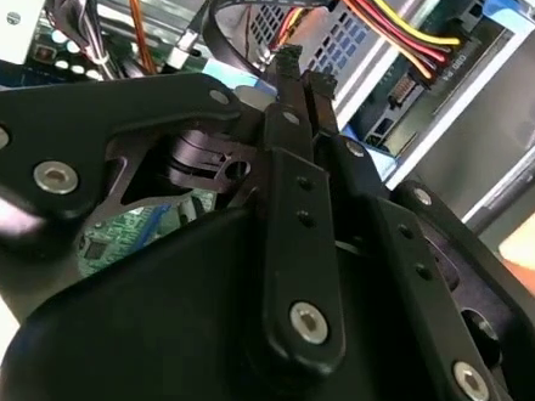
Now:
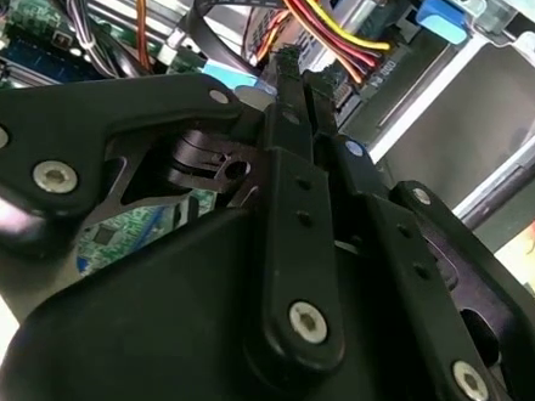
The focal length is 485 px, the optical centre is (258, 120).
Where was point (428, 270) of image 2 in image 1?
on the gripper
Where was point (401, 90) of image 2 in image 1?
[457, 79]
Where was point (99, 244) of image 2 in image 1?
[90, 260]
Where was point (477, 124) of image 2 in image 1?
[490, 96]
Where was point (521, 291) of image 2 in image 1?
on the gripper
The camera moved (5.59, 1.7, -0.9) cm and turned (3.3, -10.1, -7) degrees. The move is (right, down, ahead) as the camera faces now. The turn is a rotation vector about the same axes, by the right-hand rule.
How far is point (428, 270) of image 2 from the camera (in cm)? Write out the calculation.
Same point in image 1: it moves with the camera, so can't triangulate
Depth by eye ~ 8.4 cm
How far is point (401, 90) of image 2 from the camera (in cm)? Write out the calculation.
Same point in image 1: (457, 79)
Lens distortion: small
Corrected for the turn = (457, 79) rotated by (-3.3, 10.1, 7) degrees = (567, 137)
Parallax in x = 567 - 401 = 166 px
Pixels from centre = 567 - 258 = 309 px
Depth = (focal length * move right - pixels from centre * move ahead) / parallax = (485 * 5.59 - 309 * (-0.9)) / 166 = (2711.15 - (-278.1)) / 166 = 2989.25 / 166 = 18.0 cm
